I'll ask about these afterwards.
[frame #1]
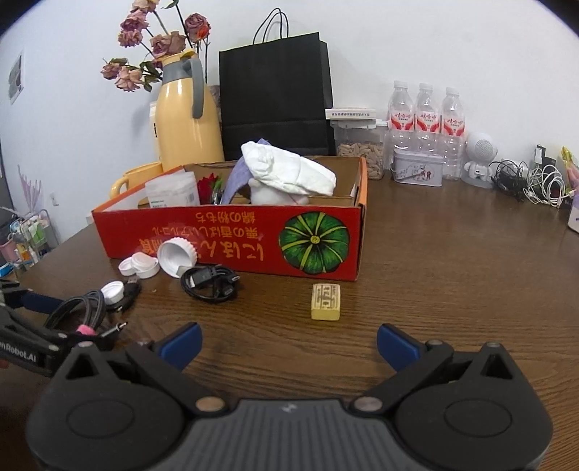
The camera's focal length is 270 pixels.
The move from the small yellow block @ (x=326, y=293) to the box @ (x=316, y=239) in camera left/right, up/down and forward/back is 0.3 inches left, 1.7 inches up and 0.5 inches forward.
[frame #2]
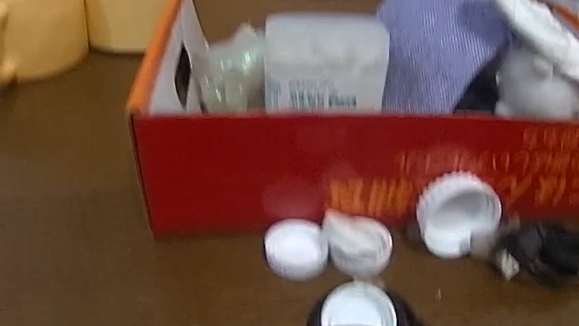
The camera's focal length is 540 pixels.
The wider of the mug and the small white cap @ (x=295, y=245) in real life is the mug.
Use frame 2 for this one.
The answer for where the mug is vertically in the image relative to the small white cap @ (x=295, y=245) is up.
